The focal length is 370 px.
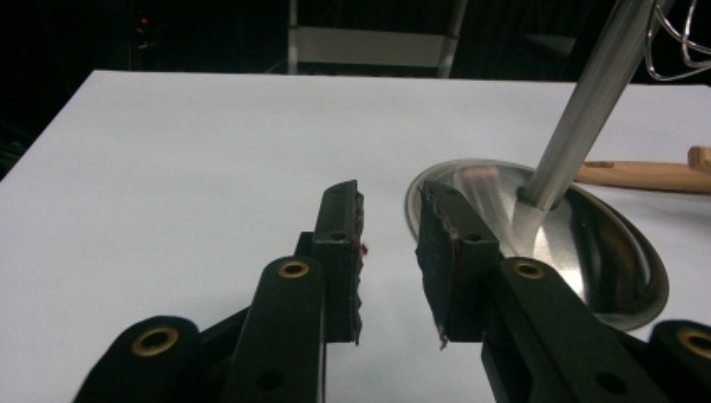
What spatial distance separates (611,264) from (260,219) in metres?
0.192

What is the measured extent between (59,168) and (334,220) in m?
0.217

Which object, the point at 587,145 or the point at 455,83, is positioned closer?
the point at 587,145

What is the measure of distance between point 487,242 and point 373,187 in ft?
0.539

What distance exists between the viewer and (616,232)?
0.216 meters

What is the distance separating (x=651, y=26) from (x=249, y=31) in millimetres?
1824

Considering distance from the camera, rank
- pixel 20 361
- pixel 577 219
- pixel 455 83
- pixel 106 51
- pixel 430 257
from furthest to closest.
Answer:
pixel 106 51 > pixel 455 83 > pixel 577 219 > pixel 20 361 > pixel 430 257

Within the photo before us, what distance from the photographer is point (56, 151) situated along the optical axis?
228 millimetres

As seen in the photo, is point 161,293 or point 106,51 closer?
point 161,293

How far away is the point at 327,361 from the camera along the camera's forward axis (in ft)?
0.458

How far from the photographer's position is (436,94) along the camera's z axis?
388mm

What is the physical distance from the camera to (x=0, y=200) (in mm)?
189

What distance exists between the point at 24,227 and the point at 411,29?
1913mm

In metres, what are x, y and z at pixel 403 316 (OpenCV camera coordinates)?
(0.021, 0.050, 0.159)

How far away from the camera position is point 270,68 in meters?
1.821

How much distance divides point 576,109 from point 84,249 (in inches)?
9.55

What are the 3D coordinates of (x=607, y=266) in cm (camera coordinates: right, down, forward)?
(13.6, 3.5, 19.5)

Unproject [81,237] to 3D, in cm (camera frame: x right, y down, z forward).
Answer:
(-13.2, 1.7, 17.4)

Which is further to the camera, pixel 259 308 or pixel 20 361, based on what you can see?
pixel 20 361

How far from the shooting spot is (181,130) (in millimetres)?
268

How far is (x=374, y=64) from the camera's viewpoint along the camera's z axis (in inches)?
65.16

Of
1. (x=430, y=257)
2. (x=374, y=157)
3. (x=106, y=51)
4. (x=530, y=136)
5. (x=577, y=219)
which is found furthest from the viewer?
(x=106, y=51)

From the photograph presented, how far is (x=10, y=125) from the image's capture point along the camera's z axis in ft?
3.334
